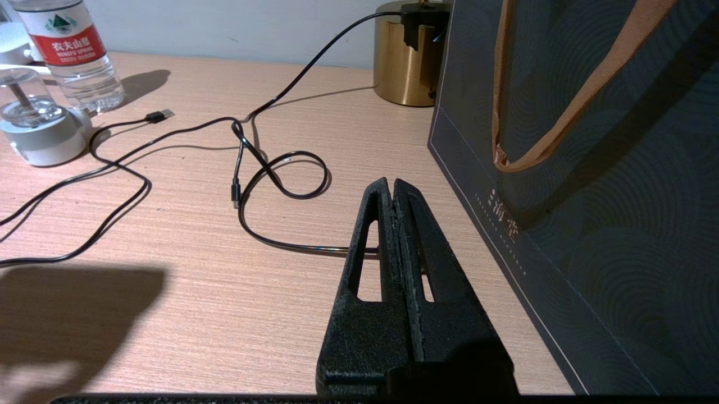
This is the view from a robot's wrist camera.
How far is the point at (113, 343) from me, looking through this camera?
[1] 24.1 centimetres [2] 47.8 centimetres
1
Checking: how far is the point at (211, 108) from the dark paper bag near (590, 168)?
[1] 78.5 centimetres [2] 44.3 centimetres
2
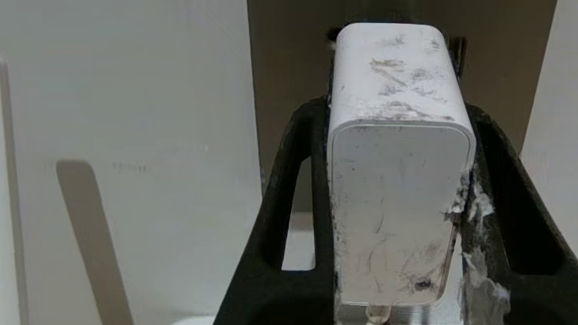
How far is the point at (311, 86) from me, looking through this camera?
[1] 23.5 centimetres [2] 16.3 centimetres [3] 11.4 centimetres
2
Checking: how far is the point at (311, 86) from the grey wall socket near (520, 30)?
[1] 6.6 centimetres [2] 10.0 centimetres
1
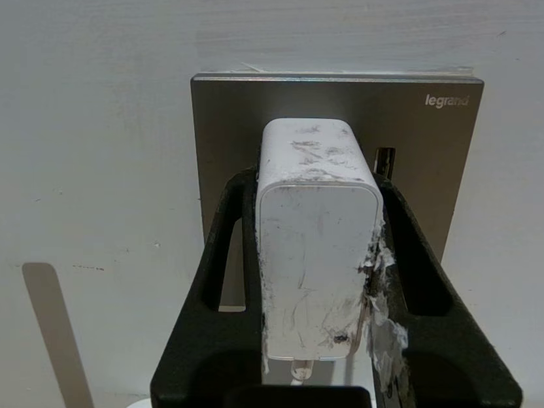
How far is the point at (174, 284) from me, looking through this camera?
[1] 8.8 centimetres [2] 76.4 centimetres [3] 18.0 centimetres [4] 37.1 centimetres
3
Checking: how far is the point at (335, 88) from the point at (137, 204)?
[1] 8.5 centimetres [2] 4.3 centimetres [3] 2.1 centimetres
1
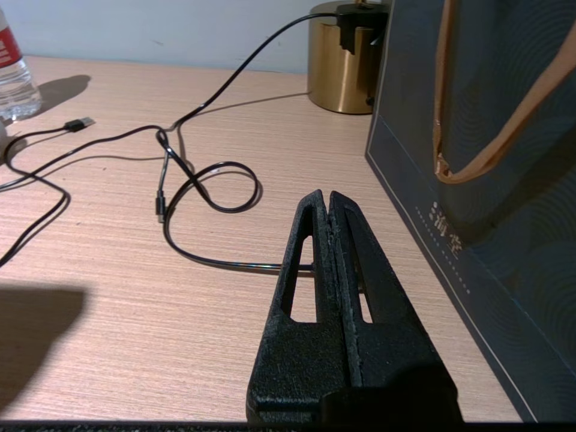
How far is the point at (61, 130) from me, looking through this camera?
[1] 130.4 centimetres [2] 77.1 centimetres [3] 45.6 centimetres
3
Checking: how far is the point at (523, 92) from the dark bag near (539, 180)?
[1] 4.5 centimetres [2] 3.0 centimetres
1
